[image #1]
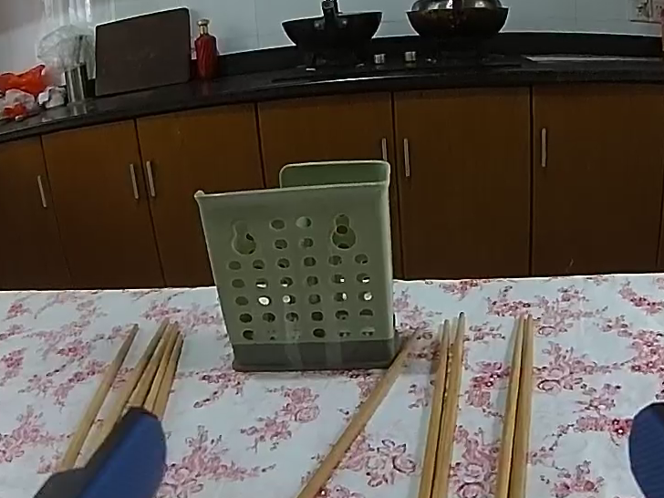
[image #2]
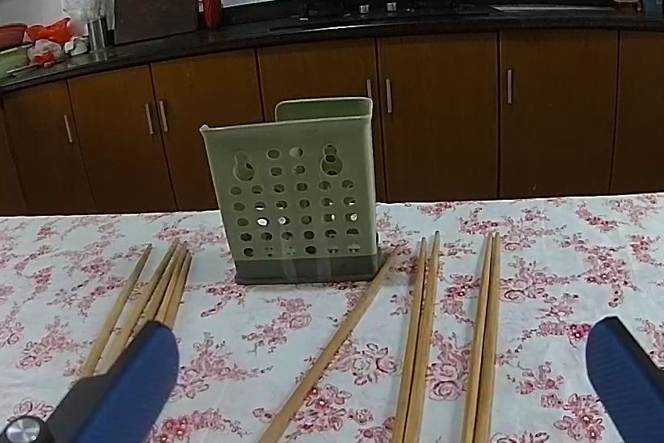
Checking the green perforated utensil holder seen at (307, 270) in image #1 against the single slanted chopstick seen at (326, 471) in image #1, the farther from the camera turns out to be the green perforated utensil holder.
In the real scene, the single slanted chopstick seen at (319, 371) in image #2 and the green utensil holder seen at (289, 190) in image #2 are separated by 5.7 inches, point to point.
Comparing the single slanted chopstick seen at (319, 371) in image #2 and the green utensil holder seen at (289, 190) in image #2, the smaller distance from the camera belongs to the single slanted chopstick.
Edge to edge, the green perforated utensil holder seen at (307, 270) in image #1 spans 5.1 inches.
